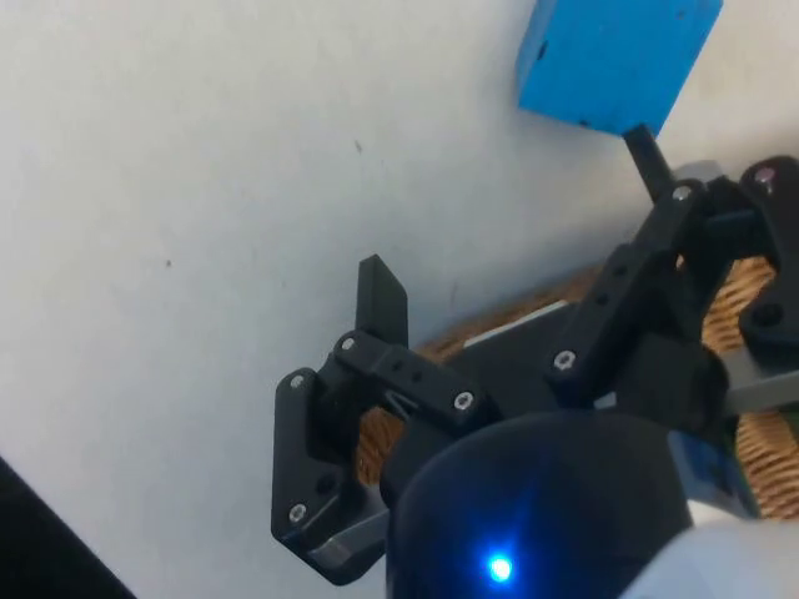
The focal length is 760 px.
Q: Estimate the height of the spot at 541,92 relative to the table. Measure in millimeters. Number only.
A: 49
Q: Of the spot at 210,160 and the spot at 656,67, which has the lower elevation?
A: spot at 210,160
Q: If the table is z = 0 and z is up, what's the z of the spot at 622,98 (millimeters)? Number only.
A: 49
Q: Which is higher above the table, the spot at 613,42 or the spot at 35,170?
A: spot at 613,42
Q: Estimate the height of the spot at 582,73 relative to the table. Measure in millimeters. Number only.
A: 49
